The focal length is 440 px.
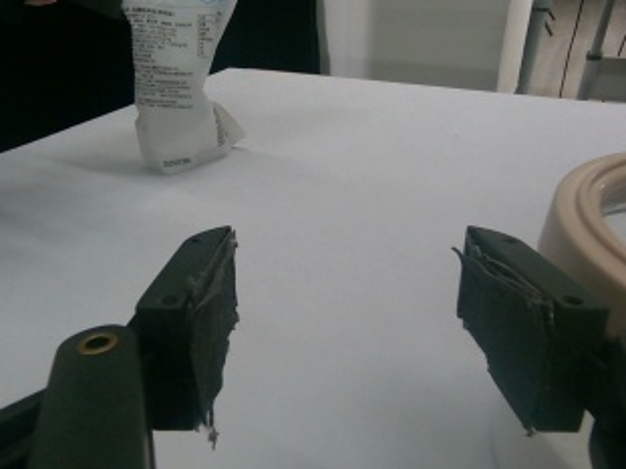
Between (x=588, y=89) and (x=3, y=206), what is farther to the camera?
(x=588, y=89)

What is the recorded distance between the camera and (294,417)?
0.532ft

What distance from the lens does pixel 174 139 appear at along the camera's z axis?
32.0cm

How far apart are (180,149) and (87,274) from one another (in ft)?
0.407

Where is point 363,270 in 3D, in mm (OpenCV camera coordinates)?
(26, 19, 229)

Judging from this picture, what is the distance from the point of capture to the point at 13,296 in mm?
227

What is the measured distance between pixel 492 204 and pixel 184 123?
0.714ft

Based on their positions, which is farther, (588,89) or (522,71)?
(522,71)

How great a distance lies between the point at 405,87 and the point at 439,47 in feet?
4.313

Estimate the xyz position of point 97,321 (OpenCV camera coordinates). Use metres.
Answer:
(-0.103, 0.042, 0.209)

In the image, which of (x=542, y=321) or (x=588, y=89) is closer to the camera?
(x=542, y=321)

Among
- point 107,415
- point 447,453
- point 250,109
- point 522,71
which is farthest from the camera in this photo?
point 522,71

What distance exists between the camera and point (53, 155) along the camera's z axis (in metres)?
0.374

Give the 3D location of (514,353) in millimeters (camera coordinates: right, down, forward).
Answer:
(36, 21, 77)

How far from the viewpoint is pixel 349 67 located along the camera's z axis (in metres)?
1.812

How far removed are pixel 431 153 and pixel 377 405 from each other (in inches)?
8.91

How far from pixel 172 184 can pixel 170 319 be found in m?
0.268

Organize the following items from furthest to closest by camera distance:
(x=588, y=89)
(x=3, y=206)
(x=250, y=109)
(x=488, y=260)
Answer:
(x=588, y=89) > (x=250, y=109) > (x=3, y=206) > (x=488, y=260)

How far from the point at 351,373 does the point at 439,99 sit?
34.8 centimetres

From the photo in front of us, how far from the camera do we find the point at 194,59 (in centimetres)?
29.8

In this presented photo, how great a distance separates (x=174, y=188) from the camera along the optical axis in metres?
0.316

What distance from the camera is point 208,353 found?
7.8 centimetres

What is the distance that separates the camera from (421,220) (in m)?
0.264
